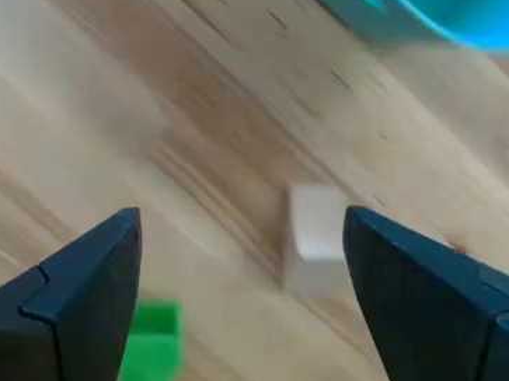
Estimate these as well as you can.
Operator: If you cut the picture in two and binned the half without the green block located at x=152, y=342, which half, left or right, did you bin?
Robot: right
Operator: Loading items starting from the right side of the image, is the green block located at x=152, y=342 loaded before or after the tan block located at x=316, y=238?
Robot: after
